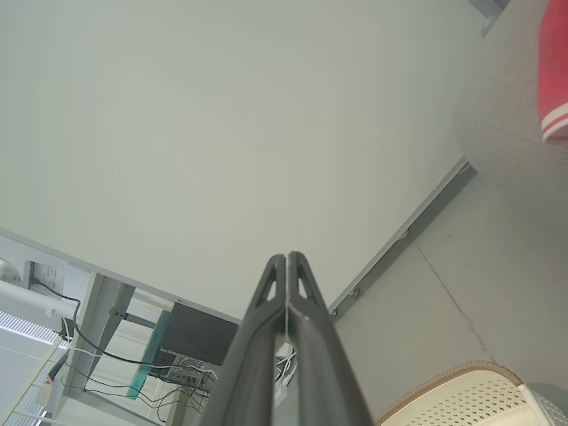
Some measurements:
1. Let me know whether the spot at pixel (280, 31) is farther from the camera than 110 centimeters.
No
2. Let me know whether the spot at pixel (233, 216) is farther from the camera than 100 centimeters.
No
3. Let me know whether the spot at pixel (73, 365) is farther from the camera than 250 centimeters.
No
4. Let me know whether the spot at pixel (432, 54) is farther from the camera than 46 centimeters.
Yes
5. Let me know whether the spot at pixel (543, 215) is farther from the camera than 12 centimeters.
Yes
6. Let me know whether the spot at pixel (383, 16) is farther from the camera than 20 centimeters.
Yes
